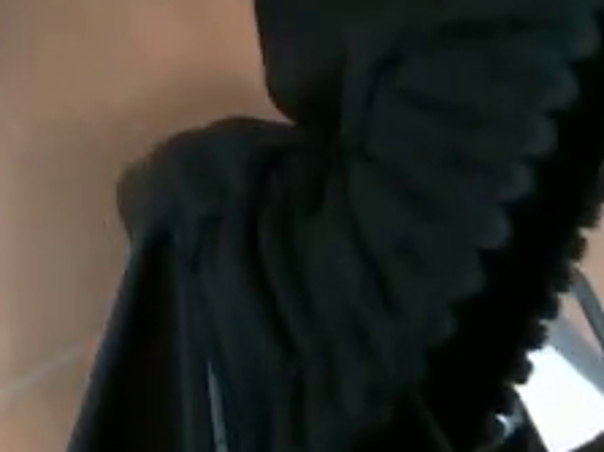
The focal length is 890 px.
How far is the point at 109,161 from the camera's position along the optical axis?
1185 mm

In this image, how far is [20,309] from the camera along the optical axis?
1.168m

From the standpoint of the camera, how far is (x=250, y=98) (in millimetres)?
1211

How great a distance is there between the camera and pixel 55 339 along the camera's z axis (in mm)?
1176

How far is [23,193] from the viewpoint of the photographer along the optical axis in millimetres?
1168
